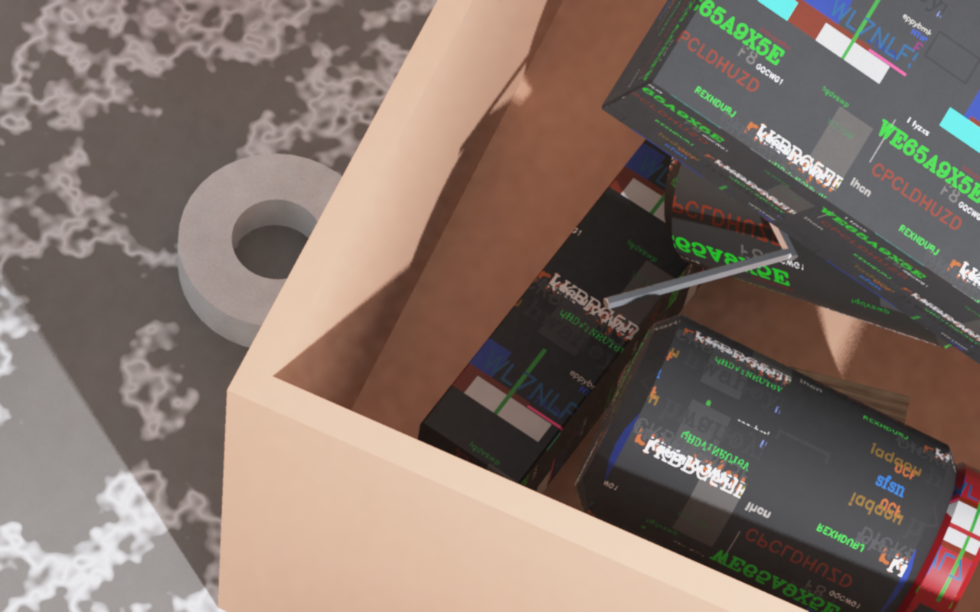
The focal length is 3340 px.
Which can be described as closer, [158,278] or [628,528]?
[628,528]

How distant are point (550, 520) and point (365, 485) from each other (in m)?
0.061

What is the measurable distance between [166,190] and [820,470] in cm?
29.6

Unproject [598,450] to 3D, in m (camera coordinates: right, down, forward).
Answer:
(0.033, 0.045, 1.030)

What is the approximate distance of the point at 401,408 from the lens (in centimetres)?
116.6

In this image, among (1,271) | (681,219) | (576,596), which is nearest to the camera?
(576,596)

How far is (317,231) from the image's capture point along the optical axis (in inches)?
39.56

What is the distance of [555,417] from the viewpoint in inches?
43.94

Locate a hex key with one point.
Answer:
(707, 275)

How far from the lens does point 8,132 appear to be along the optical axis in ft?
3.955

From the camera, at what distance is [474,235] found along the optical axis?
1.200 meters

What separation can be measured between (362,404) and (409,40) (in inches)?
5.99

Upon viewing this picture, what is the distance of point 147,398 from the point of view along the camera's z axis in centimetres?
116.2

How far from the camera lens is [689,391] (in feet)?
3.357

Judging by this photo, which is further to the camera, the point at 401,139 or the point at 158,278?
the point at 158,278

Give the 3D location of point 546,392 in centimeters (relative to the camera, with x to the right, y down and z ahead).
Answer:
(1.9, 2.9, 112.0)

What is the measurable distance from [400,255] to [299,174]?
0.079 meters

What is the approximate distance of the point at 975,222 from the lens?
995 millimetres
